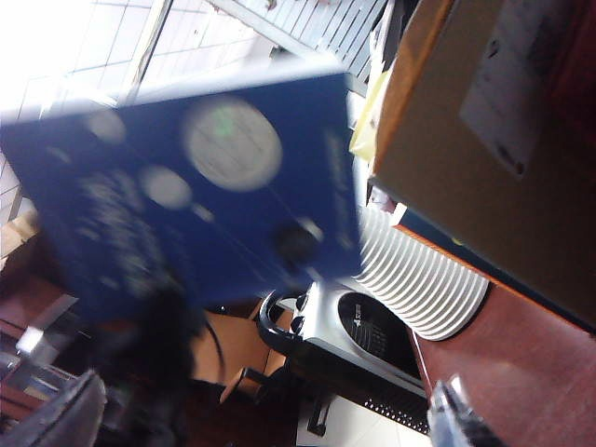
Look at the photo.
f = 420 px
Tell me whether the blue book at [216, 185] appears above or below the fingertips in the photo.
above
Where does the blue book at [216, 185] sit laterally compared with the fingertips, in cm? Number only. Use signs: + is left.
5.0
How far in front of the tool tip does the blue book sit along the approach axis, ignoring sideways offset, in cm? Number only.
19.5
